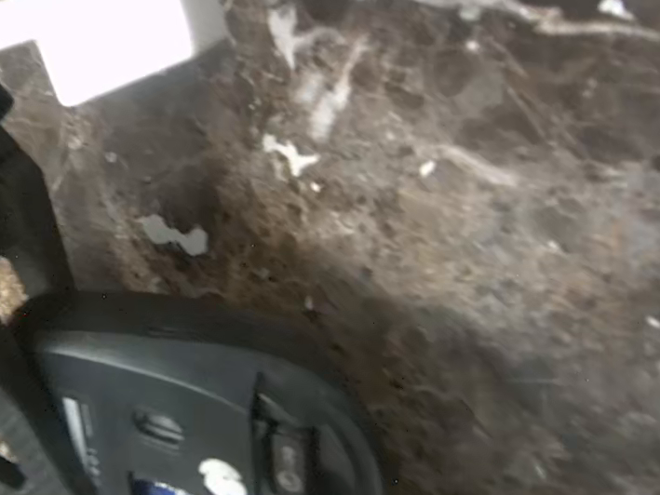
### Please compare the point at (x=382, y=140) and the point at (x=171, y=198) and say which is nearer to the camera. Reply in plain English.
Going with the point at (x=382, y=140).

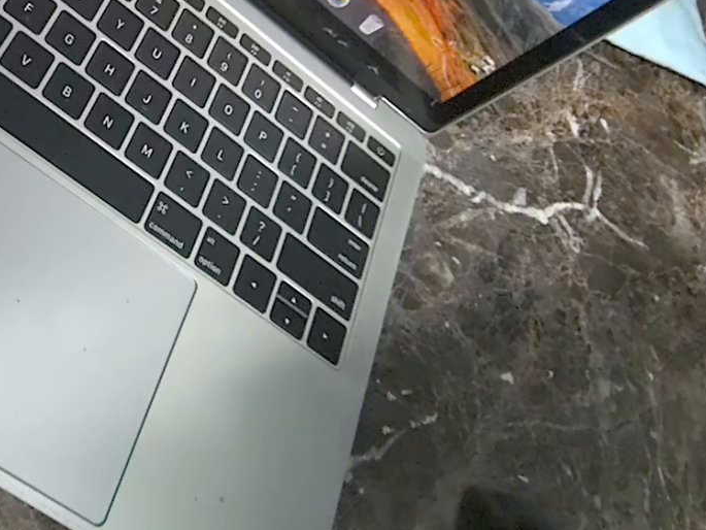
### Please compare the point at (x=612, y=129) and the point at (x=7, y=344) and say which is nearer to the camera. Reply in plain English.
Going with the point at (x=7, y=344).

